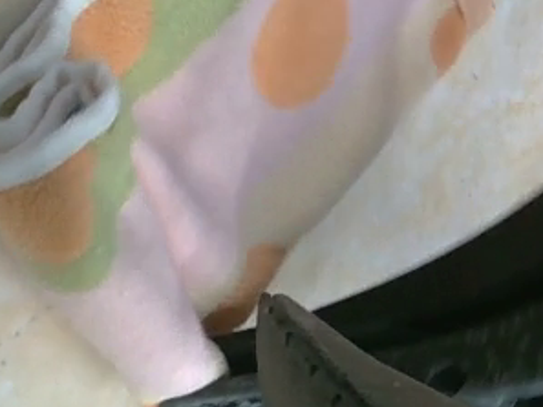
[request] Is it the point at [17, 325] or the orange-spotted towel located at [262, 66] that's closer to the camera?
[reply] the point at [17, 325]
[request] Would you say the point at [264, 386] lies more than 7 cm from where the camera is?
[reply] yes
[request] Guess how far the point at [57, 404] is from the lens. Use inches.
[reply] 9.2 in
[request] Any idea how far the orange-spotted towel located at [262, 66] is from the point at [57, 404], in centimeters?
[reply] 12.1 cm
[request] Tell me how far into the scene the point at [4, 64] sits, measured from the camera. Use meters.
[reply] 0.169 m
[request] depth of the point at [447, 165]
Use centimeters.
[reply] 42.7 cm
